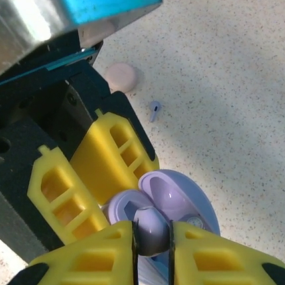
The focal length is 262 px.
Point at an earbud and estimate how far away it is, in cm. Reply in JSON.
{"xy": [152, 231], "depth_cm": 8.3}
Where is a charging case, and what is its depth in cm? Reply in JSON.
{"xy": [179, 203], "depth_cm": 11.5}
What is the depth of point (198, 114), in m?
0.39
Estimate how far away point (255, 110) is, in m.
0.39
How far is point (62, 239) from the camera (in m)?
0.09
